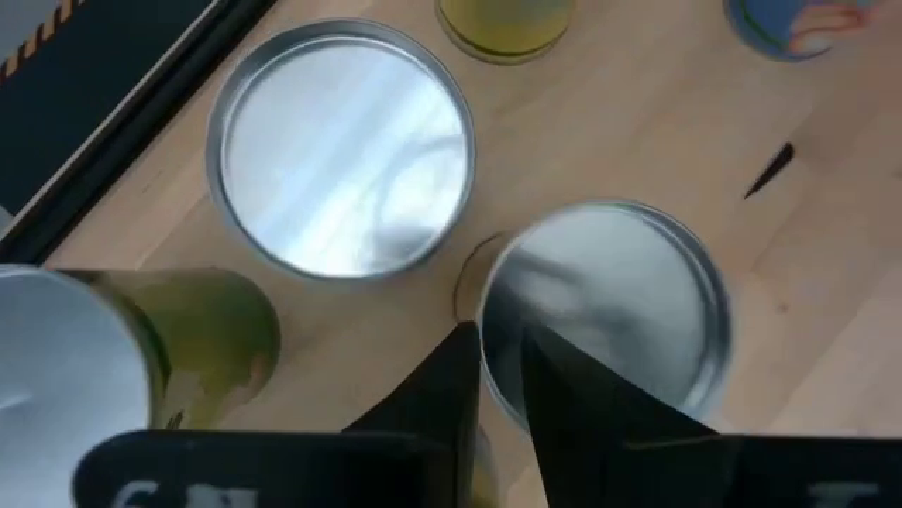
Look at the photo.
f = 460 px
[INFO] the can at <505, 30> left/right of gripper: right
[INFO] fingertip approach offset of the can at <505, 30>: 0.115 m
